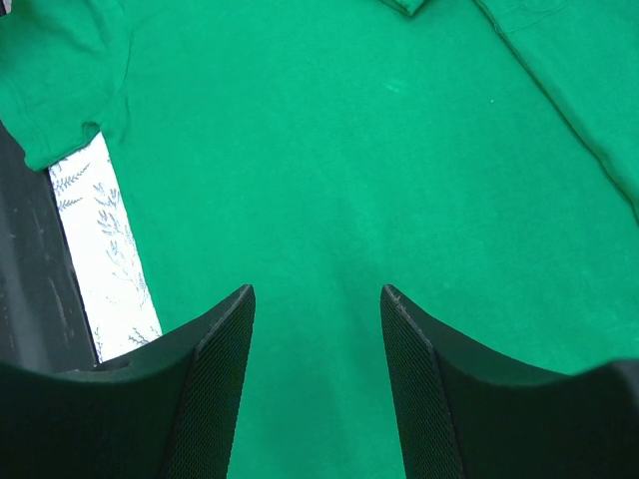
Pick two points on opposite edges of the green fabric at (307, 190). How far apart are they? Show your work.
True size ≈ 28.5 cm
Edge pixels: (151, 291), (515, 57)
Size in the image = √((515 − 151)² + (291 − 57)²) = 433 px
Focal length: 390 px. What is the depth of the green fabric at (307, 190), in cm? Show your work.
Distance from the camera = focal length × true size / size in the image = 390 × 28.5 / 433 = 25.7 cm
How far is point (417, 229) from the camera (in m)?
0.239
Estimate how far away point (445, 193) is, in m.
0.238
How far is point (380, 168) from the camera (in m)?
0.250
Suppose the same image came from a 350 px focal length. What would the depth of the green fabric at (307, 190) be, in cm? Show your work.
Distance from the camera = focal length × true size / size in the image = 350 × 28.5 / 433 = 23.0 cm
